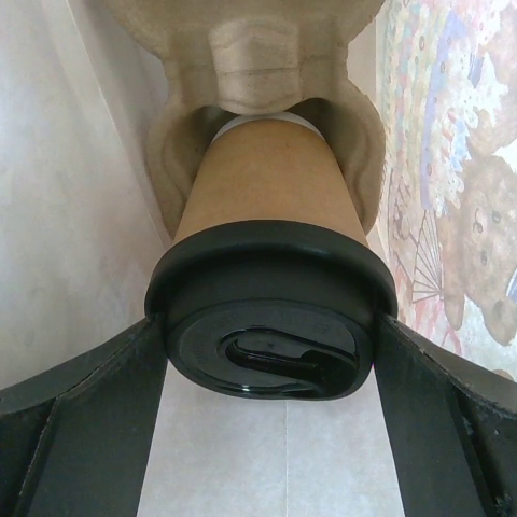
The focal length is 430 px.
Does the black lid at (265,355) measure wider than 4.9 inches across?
No
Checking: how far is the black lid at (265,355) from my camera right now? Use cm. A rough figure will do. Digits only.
14
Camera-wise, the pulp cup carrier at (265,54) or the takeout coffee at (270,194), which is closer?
takeout coffee
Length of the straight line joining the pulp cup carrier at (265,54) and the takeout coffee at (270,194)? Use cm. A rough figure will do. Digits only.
7
